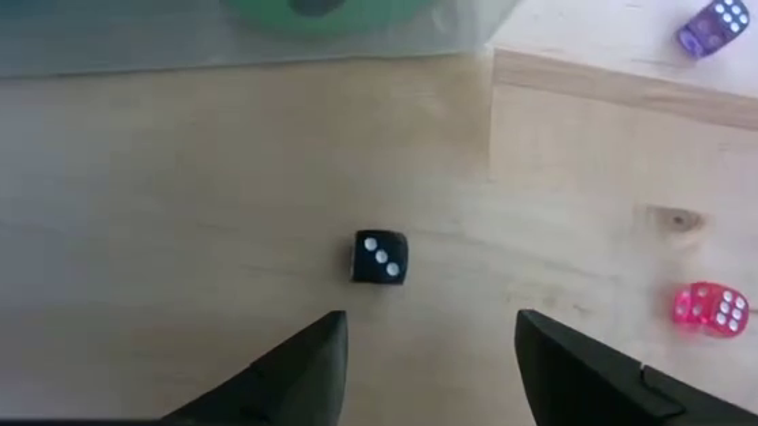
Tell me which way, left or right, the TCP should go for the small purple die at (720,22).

Right.

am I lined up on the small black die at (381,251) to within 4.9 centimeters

Yep.

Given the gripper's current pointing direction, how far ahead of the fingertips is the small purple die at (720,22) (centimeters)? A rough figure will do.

Roughly 6 centimeters.

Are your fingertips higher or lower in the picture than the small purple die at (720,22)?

Lower.

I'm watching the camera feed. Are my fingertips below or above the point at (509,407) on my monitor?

Above.

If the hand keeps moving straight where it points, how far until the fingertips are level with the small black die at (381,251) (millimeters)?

Roughly 11 millimeters.

